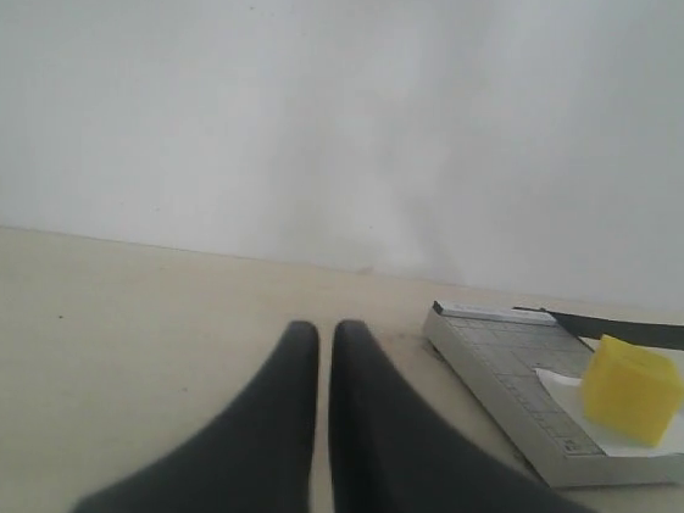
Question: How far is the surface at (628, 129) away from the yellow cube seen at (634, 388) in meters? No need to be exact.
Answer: 0.44 meters

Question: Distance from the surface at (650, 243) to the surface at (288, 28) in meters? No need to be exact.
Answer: 0.66 meters

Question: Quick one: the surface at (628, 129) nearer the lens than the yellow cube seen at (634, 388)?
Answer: no

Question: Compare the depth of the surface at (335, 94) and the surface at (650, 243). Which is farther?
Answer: the surface at (650, 243)

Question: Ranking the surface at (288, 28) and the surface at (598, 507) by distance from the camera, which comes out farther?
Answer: the surface at (288, 28)

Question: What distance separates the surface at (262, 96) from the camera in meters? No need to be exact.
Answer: 0.64 meters

